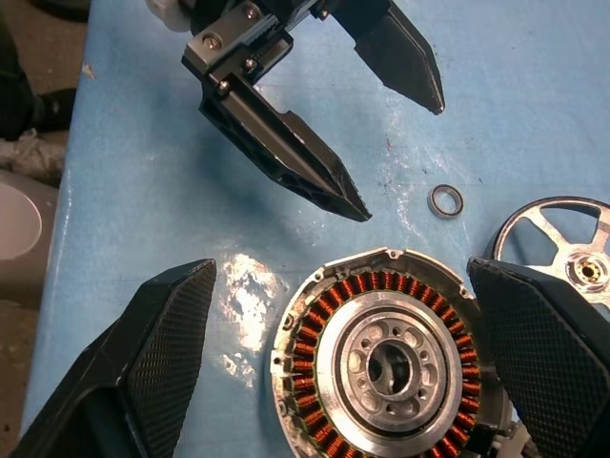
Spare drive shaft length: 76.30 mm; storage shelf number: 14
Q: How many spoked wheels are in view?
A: Just one.
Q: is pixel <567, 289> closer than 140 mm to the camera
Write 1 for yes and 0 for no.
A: 1
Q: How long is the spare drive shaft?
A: The spare drive shaft is 76.30 mm long.
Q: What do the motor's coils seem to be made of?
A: They seem to be made of copper wire.
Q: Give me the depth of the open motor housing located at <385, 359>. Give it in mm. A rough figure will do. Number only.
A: 150
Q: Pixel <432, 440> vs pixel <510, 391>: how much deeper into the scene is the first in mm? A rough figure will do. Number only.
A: 56
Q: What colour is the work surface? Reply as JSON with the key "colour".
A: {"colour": "blue"}
